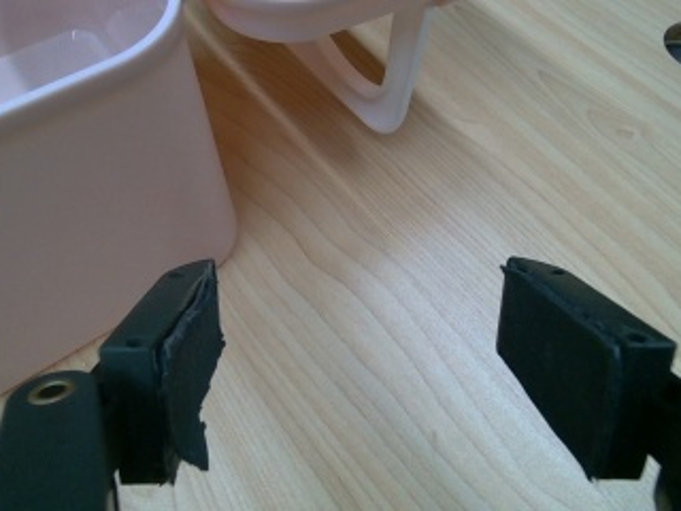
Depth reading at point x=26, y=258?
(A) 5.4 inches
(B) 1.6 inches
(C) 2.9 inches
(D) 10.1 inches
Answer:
(A)
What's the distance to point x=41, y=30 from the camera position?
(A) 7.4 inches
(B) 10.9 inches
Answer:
(B)
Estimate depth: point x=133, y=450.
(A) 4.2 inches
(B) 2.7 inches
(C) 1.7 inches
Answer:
(B)
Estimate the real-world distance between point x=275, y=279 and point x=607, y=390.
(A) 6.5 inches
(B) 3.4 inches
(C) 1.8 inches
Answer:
(A)
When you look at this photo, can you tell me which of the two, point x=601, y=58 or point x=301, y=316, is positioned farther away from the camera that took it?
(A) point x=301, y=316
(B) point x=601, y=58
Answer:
(B)
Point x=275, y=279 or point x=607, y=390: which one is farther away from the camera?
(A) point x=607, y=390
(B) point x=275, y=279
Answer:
(B)
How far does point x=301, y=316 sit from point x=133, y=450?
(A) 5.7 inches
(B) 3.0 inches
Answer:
(A)
